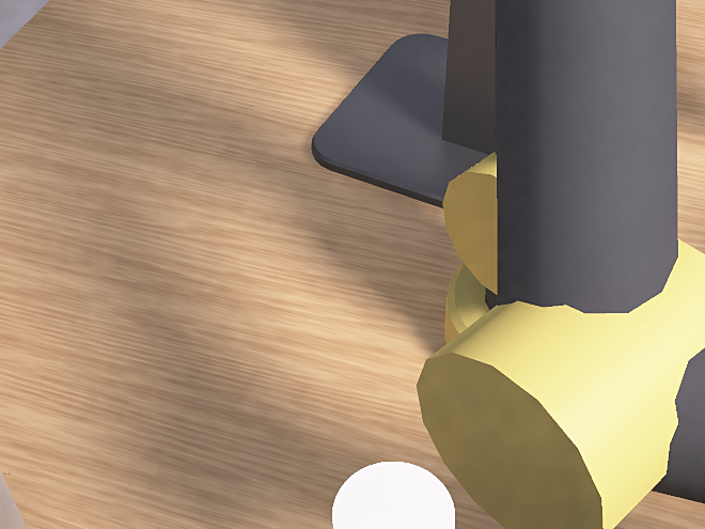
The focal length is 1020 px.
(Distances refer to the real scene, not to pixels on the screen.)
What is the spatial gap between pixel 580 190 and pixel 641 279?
32mm

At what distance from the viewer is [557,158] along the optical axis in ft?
1.006

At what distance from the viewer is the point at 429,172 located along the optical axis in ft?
2.203

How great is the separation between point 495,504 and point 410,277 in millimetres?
296

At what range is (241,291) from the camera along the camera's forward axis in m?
0.614

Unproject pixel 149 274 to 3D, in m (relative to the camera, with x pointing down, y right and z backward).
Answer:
(0.006, -0.124, -0.625)

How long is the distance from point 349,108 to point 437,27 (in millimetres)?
137

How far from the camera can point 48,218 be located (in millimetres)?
661

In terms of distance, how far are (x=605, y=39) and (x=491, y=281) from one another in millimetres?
222

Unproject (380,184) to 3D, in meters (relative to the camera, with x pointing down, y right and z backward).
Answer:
(-0.053, 0.019, -0.672)

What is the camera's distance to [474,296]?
561 mm

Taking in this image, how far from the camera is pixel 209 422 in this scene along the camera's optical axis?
0.548 meters

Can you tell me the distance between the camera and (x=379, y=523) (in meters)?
0.248

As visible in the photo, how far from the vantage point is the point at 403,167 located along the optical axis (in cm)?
67.6

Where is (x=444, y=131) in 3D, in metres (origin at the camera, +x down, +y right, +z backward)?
(-0.090, 0.063, -0.689)

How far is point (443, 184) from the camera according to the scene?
66.3 centimetres
